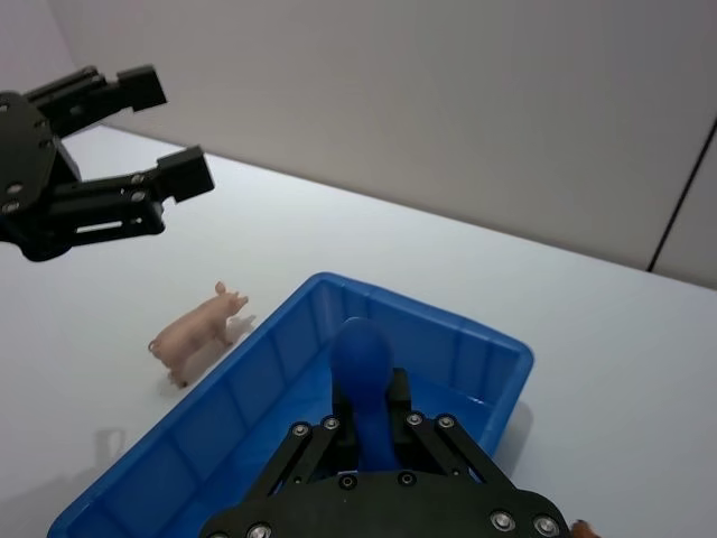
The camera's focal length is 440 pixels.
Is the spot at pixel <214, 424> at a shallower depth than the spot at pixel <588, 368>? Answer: yes
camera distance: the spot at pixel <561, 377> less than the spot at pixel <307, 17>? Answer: yes
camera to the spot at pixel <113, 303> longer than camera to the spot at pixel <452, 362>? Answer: yes
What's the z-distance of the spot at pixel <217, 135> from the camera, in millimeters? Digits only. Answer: 704
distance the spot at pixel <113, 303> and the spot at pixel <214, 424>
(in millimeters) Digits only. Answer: 245
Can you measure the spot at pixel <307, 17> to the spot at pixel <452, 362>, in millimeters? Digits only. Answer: 420
